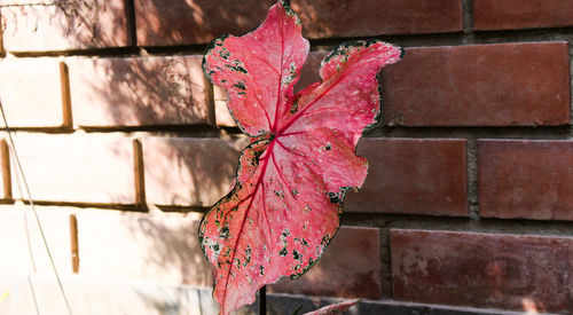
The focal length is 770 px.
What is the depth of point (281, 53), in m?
0.689
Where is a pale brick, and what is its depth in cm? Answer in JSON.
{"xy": [141, 247], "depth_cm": 110.5}
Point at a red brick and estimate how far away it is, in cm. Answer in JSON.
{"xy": [139, 92], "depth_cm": 107.8}
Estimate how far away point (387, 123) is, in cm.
98.8
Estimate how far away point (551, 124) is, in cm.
93.1
